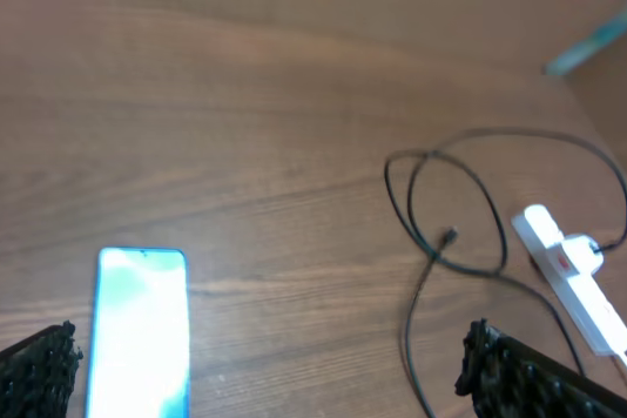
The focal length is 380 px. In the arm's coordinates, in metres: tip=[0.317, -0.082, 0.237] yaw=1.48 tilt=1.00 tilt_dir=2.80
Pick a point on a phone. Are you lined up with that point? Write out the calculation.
Phone: at (137, 377)
Going straight down, the gripper lands at: (143, 392)
Offset right in the image ~ -0.005 m
Offset up in the image ~ 0.011 m
Image right, in the arm's axes = (cos(yaw), sin(yaw)) = (cos(1.48), sin(1.48)) = (0.091, 0.996)
Image up, in the arm's axes = (-sin(yaw), cos(yaw)) = (-0.996, 0.091)
Move = offset right * image right + offset up * image up = -0.005 * (0.091, 0.996) + 0.011 * (-0.996, 0.091) = (-0.011, -0.004) m
Goal = tip + move = (0.317, -0.082) + (-0.011, -0.004) = (0.306, -0.086) m
Length of the move = sqrt((-0.011)**2 + (-0.004)**2) = 0.012 m
Lined up (within 0.02 m)? 0.012 < 0.02, so yes
